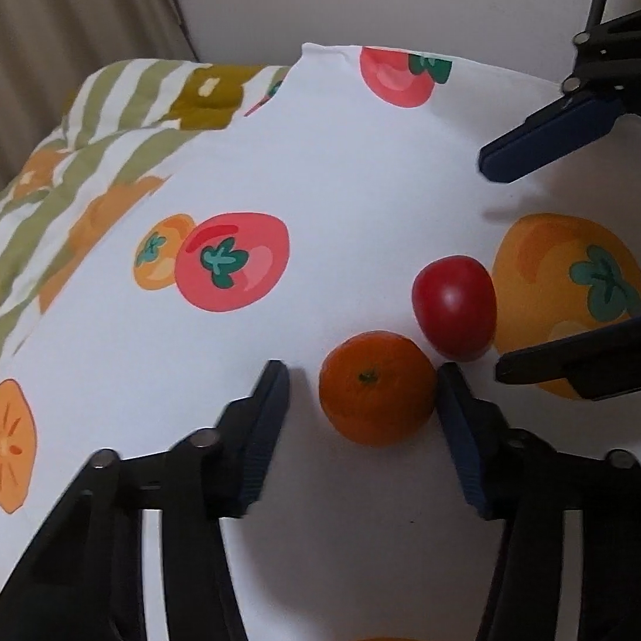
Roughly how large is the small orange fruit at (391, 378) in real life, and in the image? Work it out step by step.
Actual span ≈ 3.5 cm
Edges: (328, 417), (427, 358)
Span in the image = √((427 − 328)² + (417 − 358)²) = 115 px
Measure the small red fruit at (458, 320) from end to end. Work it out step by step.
Actual span ≈ 3.7 cm
Edges: (443, 257), (469, 360)
Span in the image = √((469 − 443)² + (360 − 257)²) = 106 px
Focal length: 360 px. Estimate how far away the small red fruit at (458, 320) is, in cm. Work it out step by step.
Depth = focal length × actual span ÷ span in the image = 360 × 3.7 ÷ 106 = 12.6 cm
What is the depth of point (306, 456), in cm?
11.5
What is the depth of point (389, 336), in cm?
11.0
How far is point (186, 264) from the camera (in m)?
0.166
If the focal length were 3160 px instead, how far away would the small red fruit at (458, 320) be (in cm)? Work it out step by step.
Depth = focal length × actual span ÷ span in the image = 3160 × 3.7 ÷ 106 = 110.3 cm
